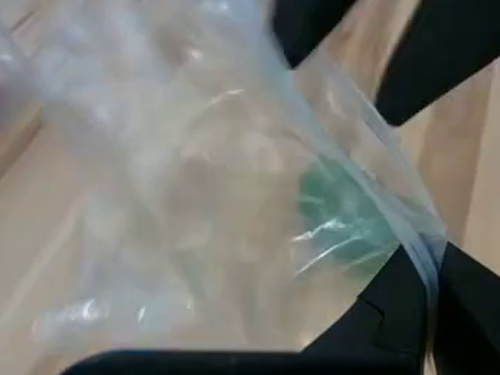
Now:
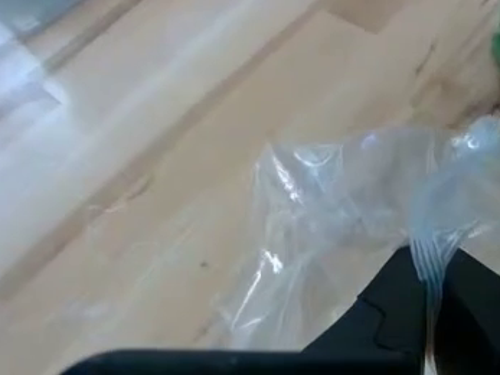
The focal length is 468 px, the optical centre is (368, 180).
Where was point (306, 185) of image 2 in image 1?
hidden
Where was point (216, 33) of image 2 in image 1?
[56, 251]
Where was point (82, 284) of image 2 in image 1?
out of view
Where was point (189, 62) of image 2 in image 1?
[37, 287]
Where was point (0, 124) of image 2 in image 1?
out of view
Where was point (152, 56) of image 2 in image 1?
out of view
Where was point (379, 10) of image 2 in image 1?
[203, 198]
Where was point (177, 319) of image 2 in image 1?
out of view
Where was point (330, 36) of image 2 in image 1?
[168, 232]
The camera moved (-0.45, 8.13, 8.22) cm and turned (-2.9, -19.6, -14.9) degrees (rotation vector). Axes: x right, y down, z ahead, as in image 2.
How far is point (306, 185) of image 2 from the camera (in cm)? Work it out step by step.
Same point in image 1: hidden, so can't triangulate
Depth by eye ≈ 23.1 cm
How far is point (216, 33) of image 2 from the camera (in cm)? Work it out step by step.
Same point in image 1: (56, 251)
Lens distortion: small
Corrected for the turn = (56, 251) rotated by (2.9, 19.6, 14.9) degrees = (246, 167)
Parallax in y = 167 - 33 = 134 px
Pixels from centre = 167 - 180 = -13 px
Depth = (focal length × move down - pixels from centre × move ahead) / parallax = (468 × 8.13 - (-13) × 8.22) / 134 = (3804.84 - (-106.86)) / 134 = 3911.7 / 134 = 29.2 cm
